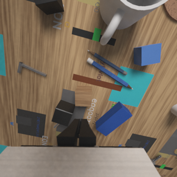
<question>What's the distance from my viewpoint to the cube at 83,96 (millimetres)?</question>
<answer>The cube at 83,96 sits about 182 mm away.</answer>
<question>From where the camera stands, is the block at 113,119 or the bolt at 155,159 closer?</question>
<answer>the block</answer>
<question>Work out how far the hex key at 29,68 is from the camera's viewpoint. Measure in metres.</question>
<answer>Approximately 0.191 m.</answer>
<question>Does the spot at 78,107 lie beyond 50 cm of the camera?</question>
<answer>Nope</answer>
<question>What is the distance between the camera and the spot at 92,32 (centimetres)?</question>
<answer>That's 17.1 cm.</answer>
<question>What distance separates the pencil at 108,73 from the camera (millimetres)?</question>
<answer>Roughly 189 mm from the viewpoint.</answer>
